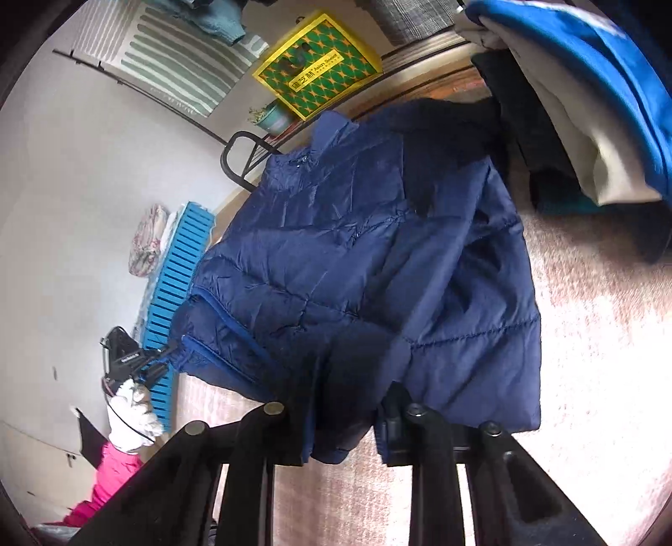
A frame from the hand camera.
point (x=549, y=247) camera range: 0.132 m
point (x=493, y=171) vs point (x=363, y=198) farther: Point (x=363, y=198)
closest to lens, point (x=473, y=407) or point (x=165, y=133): Point (x=473, y=407)
